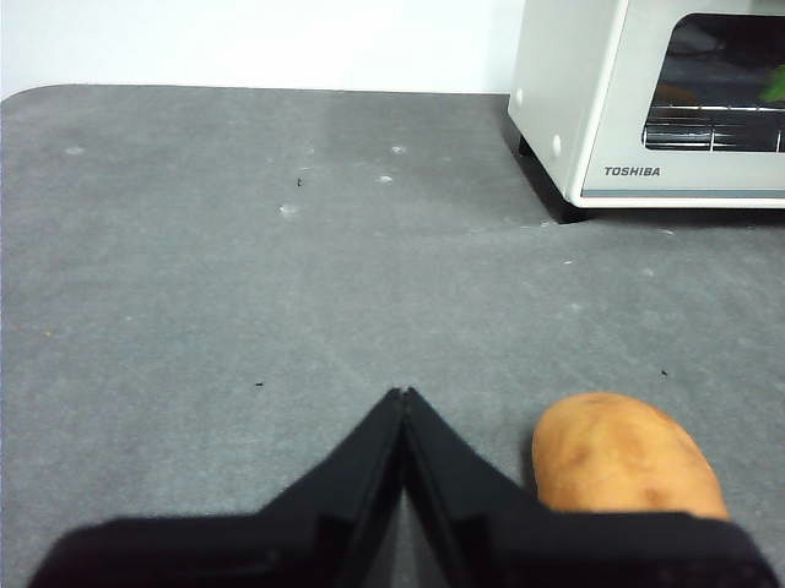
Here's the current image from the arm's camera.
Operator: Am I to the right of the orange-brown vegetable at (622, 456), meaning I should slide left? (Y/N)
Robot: N
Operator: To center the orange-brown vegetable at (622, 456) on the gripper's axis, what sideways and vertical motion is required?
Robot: 7.3 cm to the right, then 4.6 cm down.
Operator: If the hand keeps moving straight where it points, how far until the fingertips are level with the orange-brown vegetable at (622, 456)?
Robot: Approx. 5.2 cm.
